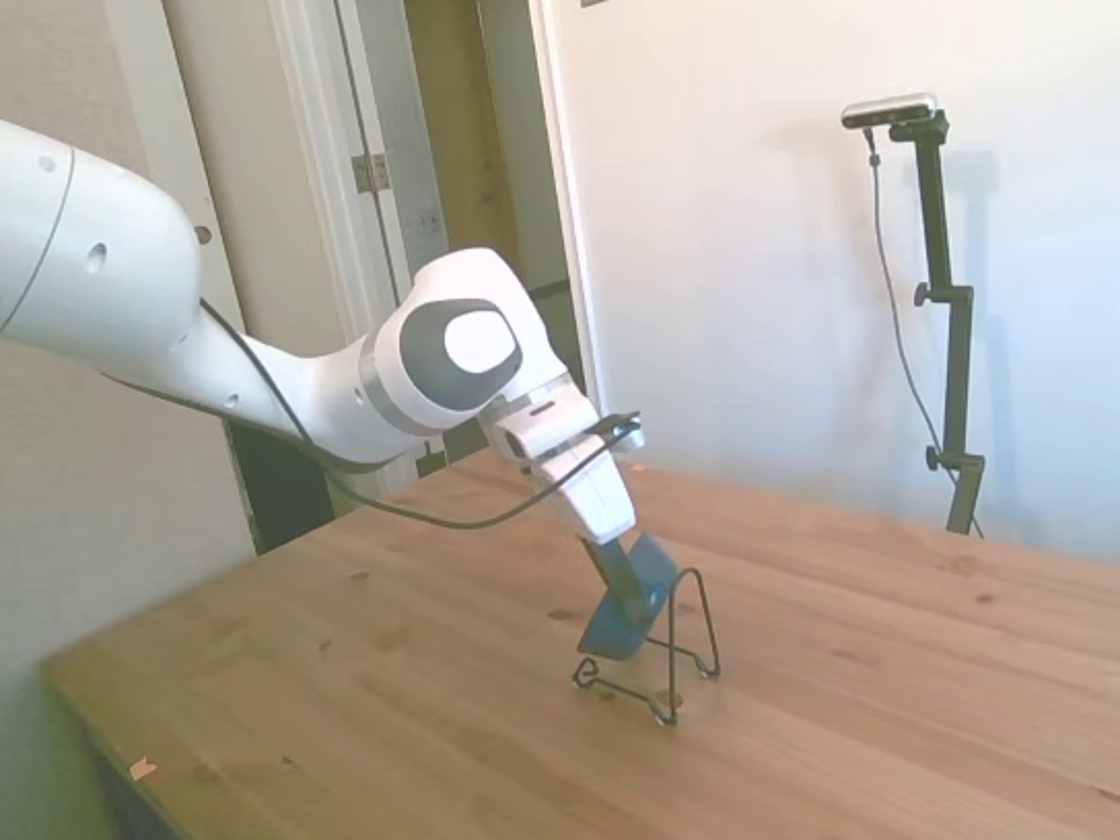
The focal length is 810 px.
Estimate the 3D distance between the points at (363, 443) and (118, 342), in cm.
20.5
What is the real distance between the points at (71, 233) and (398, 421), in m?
0.243
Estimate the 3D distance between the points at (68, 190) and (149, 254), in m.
0.046
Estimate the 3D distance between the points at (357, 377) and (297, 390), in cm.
5.4
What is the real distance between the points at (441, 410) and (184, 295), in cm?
18.4
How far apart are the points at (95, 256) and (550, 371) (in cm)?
33.5
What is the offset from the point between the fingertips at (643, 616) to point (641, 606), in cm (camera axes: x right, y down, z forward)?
-0.2, -1.2, -0.9
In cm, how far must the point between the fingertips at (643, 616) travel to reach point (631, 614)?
1.7
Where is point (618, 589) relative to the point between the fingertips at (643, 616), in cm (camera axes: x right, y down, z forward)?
-2.1, -2.8, -1.7
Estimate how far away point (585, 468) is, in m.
0.603
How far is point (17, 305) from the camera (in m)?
0.402
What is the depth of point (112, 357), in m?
0.453
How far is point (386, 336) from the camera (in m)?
0.583
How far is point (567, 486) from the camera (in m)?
0.597
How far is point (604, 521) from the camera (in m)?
0.598
